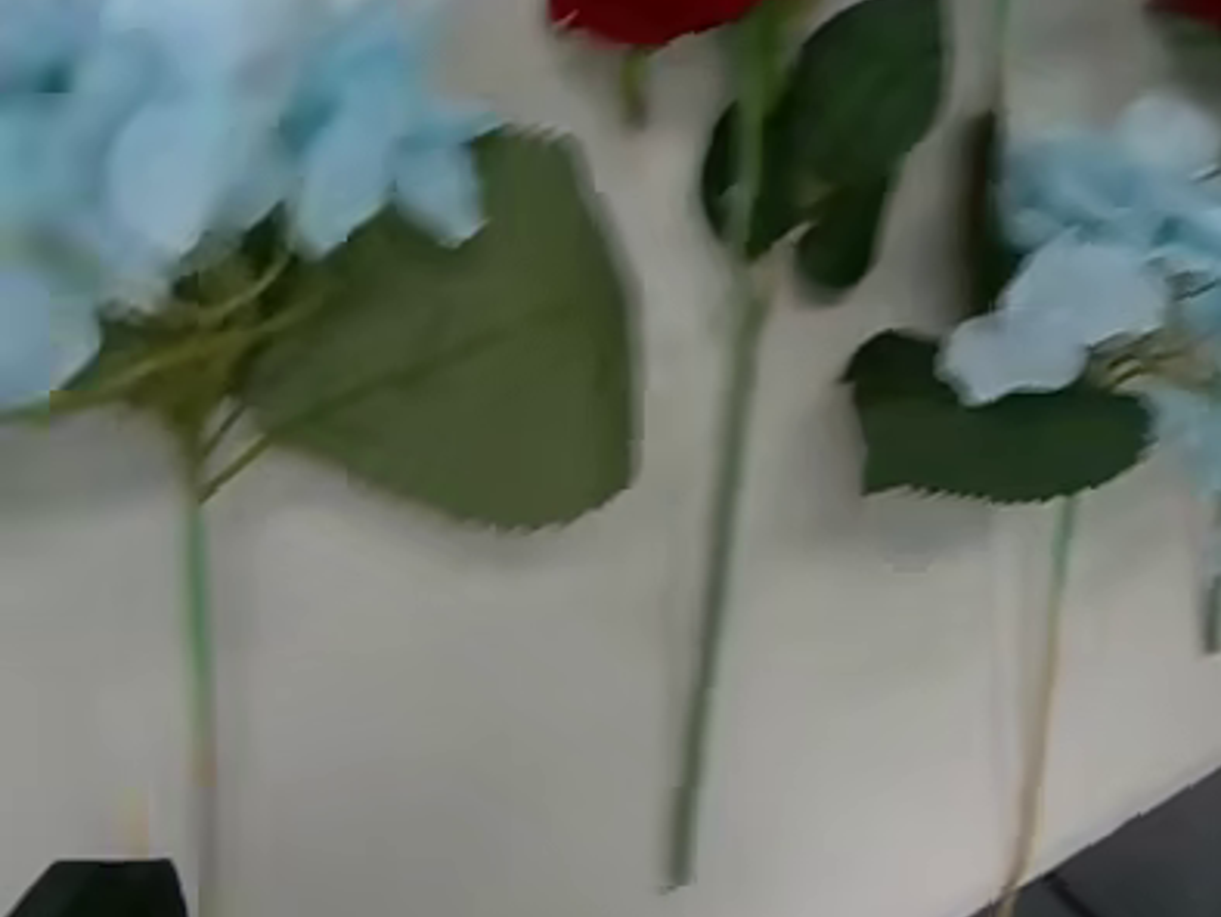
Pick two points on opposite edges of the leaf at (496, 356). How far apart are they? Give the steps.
Real span ≈ 7.9 cm
Edges: (348, 470), (616, 265)
Span in the image = √((616 − 348)² + (470 − 265)²) = 337 px
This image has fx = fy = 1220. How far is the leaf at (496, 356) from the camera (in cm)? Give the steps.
Distance from the camera = focal length × real span ÷ span in the image = 1220 × 7.9 ÷ 337 = 28.6 cm
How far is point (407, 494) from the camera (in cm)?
28.4
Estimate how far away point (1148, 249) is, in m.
0.34
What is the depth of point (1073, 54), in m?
0.44
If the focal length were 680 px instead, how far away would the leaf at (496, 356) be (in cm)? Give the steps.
Distance from the camera = focal length × real span ÷ span in the image = 680 × 7.9 ÷ 337 = 15.9 cm
